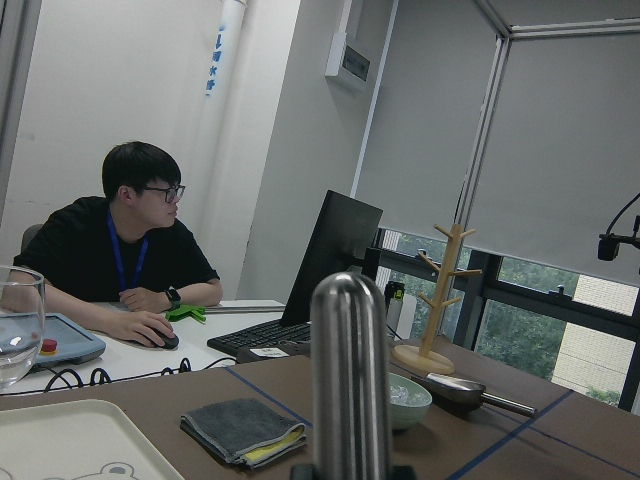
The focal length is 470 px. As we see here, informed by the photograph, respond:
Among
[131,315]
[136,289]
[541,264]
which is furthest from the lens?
[541,264]

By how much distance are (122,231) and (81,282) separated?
180 millimetres

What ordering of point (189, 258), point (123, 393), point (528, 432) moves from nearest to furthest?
point (123, 393)
point (528, 432)
point (189, 258)

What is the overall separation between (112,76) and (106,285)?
1308 millimetres

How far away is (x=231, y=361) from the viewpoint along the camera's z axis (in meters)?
1.107

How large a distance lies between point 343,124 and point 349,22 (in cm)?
54.3

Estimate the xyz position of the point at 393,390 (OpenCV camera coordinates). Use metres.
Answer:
(0.121, 0.245, 0.771)

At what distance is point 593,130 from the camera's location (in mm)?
2142

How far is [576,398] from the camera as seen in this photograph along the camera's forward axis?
1085mm

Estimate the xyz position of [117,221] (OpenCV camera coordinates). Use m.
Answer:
(-0.585, -0.061, 1.341)

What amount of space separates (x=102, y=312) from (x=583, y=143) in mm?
2132

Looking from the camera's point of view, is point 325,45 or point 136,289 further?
point 325,45

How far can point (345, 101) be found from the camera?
8.825 ft

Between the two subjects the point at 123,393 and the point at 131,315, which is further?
the point at 131,315

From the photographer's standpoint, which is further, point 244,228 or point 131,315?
point 244,228

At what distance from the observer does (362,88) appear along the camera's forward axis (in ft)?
8.907

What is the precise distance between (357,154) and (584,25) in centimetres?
176.2

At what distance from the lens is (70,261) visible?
1250 mm

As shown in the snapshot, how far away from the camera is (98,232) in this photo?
4.303 ft

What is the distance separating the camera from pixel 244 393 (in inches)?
28.44

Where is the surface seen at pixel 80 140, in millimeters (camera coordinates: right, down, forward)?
(-1112, -474, 2154)

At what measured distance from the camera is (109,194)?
4.340 ft

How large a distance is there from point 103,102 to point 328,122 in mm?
1148
